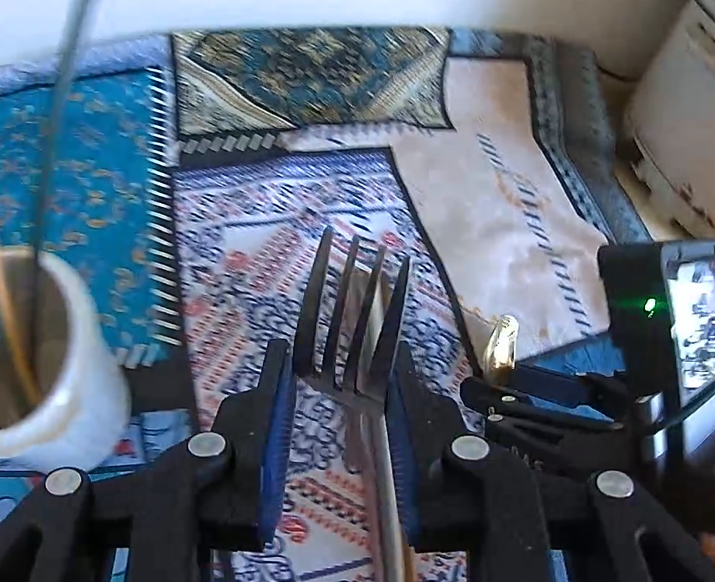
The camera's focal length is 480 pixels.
Operator: Could you work out the distance between the tablecloth @ [496, 201] and the cup @ [14, 357]?
Robot: The estimated distance from the cup @ [14, 357] to the tablecloth @ [496, 201] is 347 millimeters.
Operator: Estimate depth: the tablecloth @ [496, 201].
Robot: The camera is separated from the tablecloth @ [496, 201] by 370 millimeters.
Operator: What's the distance from my viewpoint to the spot at pixel [481, 121]?
Robot: From the lens, the spot at pixel [481, 121] is about 425 millimeters away.
Operator: Say which is more distant from the camera: the spot at pixel [407, 78] or the cup @ [14, 357].
Robot: Between the spot at pixel [407, 78] and the cup @ [14, 357], the greater distance from the camera belongs to the spot at pixel [407, 78].
Operator: The spot at pixel [571, 264]: less than 600 millimeters from camera? True or false?
Robot: true
Operator: Along the viewing direction, how far away is the spot at pixel [193, 571]?
Robot: The spot at pixel [193, 571] sits 55 millimeters from the camera.
